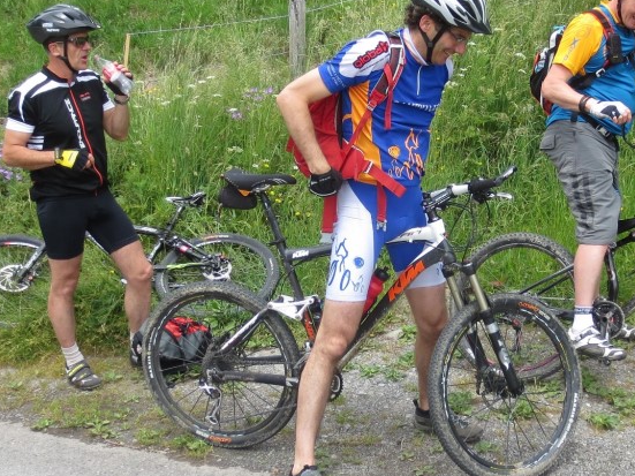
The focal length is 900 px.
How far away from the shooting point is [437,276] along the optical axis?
4.08 meters

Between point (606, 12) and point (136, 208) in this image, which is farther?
point (136, 208)

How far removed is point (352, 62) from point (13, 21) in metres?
11.3

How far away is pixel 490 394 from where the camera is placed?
410 cm

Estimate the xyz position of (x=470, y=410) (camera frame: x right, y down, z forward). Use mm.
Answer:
(757, 849, 4461)

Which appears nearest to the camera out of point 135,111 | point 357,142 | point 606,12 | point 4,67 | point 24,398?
point 357,142

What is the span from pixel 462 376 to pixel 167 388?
1528mm

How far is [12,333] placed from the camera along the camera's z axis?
632cm

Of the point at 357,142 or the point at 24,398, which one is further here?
the point at 24,398

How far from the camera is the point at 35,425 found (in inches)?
204

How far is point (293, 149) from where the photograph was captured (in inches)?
152

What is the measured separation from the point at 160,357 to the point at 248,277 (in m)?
2.03

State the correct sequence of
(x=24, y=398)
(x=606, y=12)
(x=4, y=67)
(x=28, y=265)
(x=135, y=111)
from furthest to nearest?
(x=4, y=67), (x=135, y=111), (x=28, y=265), (x=24, y=398), (x=606, y=12)

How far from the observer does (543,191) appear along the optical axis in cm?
643

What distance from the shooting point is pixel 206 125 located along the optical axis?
777cm

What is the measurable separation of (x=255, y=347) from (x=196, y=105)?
379 cm

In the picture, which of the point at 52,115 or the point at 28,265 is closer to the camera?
the point at 52,115

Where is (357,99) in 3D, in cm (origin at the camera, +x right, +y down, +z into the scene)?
(17, -58, 379)

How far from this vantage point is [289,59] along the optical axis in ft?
29.0

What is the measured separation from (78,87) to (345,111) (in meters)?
2.01

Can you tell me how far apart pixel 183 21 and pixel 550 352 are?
9.60 meters

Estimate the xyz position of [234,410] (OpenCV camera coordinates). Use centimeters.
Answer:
(-41, 87, 471)

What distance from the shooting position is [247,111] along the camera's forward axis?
7901mm
